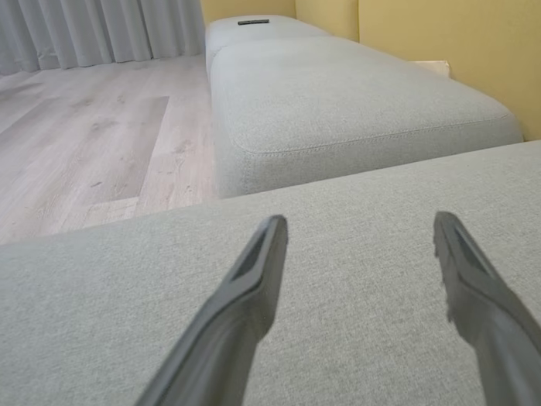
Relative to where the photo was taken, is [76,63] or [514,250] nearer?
[514,250]

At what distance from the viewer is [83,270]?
0.324 metres

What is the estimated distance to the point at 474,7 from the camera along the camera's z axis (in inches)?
29.65

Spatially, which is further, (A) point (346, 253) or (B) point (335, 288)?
(A) point (346, 253)

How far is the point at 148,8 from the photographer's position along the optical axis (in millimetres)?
3350

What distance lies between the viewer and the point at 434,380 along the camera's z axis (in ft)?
0.583

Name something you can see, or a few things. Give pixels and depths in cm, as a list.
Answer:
- yellow backrest [528, 12]: 60.6 cm

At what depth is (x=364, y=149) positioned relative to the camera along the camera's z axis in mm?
591

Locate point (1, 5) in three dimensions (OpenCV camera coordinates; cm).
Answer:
(-200.7, -149.8, 321.3)

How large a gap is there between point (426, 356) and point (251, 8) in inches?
109.91

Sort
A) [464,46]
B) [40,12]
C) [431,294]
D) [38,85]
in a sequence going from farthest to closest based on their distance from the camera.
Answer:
[40,12] → [38,85] → [464,46] → [431,294]

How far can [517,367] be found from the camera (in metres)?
0.056

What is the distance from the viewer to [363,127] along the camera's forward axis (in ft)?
1.993

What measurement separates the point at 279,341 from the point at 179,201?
102.0 cm

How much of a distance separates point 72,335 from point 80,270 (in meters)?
0.078

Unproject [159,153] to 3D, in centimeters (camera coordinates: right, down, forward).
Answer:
(-40.7, -18.7, 154.6)

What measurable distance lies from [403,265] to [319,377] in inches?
3.84

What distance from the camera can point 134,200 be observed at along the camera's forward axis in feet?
4.074
